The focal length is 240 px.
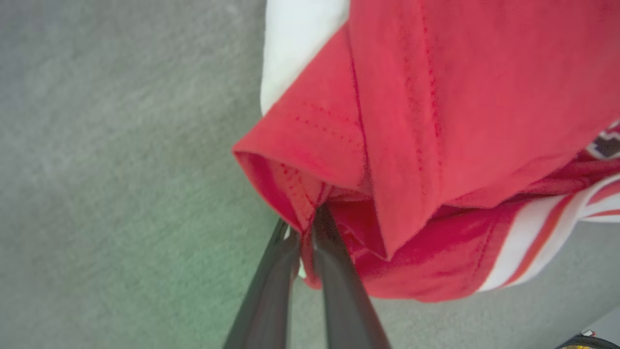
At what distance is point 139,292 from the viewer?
0.099 meters

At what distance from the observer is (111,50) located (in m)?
0.085

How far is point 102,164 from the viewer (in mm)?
90

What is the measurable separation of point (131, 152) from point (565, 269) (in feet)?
0.710

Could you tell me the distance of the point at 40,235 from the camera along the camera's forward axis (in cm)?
9.3

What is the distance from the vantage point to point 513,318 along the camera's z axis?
0.407 ft

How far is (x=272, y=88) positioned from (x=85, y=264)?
10.6 centimetres

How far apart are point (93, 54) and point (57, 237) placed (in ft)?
0.245

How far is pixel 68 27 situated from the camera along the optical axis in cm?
8.3

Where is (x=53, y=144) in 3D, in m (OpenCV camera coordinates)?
(-0.098, -0.009, 0.089)

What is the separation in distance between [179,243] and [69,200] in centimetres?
4.7

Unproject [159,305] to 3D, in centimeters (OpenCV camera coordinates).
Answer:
(-6.4, 5.9, 10.1)

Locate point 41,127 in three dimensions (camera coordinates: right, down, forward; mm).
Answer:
(-103, -16, 88)

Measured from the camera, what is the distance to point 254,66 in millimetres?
87

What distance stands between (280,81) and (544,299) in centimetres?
17.8

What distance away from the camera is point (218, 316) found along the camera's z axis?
104mm

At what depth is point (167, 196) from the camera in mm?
93

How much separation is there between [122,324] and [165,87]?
10.4 centimetres
